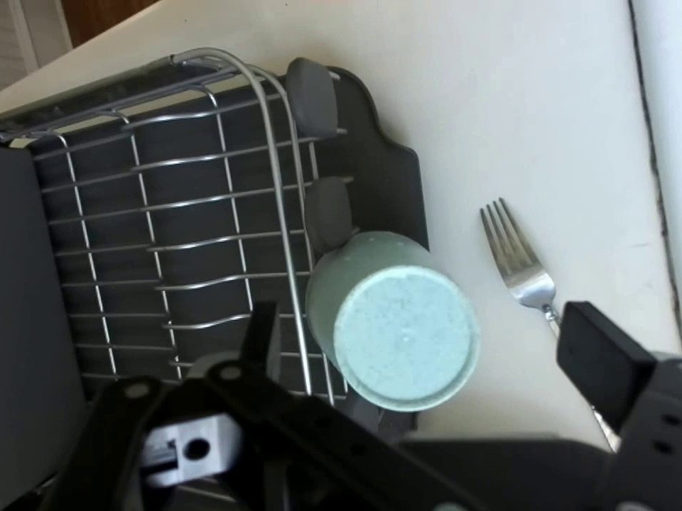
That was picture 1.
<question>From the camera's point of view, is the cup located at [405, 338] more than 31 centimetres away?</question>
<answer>no</answer>
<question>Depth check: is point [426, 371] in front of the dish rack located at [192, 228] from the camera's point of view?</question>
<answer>yes</answer>
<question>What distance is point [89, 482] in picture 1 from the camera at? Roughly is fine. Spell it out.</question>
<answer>eight centimetres</answer>
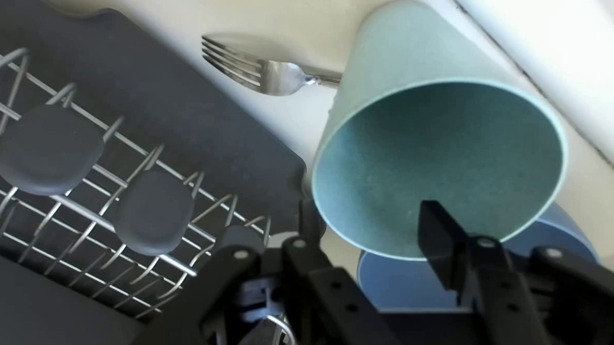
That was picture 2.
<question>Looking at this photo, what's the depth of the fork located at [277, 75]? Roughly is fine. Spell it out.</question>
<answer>twenty-six centimetres</answer>
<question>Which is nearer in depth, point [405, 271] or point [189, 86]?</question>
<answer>point [189, 86]</answer>
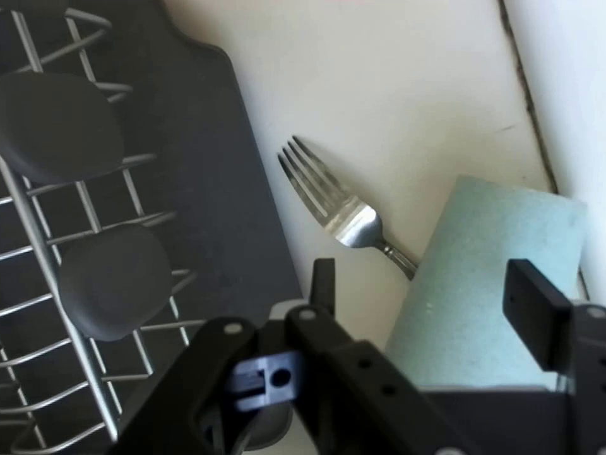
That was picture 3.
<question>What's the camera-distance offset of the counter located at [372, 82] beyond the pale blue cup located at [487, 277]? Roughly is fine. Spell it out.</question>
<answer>seven centimetres</answer>
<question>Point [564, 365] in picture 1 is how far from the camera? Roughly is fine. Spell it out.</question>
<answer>sixteen centimetres</answer>
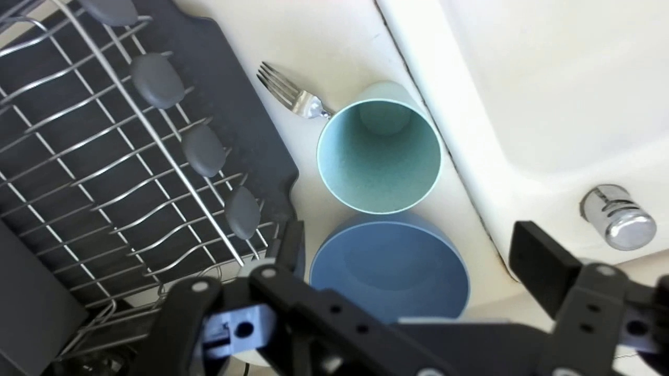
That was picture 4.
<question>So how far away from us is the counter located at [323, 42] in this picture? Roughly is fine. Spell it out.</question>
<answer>thirty-six centimetres</answer>
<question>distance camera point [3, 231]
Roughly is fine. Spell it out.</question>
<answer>forty-seven centimetres</answer>
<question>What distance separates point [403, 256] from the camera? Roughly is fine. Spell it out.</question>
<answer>forty-five centimetres</answer>
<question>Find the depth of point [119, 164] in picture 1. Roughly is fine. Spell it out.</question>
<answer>forty-three centimetres</answer>
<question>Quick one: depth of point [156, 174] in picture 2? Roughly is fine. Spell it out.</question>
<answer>twenty-three centimetres</answer>
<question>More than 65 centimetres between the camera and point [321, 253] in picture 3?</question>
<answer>no</answer>
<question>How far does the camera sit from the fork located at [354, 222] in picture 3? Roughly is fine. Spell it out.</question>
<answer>twenty-five centimetres</answer>
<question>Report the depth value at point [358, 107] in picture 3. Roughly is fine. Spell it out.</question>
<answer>twenty-four centimetres</answer>
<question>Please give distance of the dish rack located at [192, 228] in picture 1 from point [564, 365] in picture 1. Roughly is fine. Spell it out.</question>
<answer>thirty-three centimetres</answer>
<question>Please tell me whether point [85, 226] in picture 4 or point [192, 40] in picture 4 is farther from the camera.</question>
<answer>point [85, 226] in picture 4</answer>
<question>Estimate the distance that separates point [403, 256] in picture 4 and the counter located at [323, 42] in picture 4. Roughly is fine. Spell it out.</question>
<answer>twenty-five centimetres</answer>
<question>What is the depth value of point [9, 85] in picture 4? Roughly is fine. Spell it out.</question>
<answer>thirty-eight centimetres</answer>
